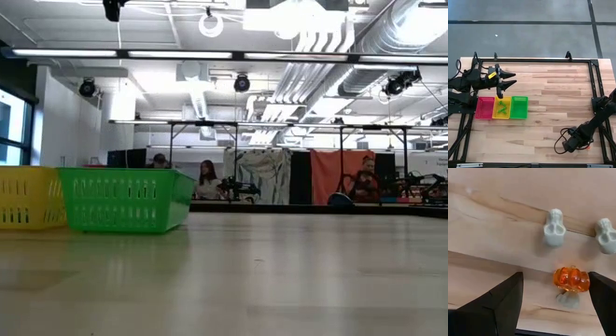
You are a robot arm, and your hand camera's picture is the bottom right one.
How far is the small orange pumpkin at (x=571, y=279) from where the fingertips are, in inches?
Something like 0.6 inches.

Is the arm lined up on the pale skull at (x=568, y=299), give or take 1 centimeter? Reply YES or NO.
NO

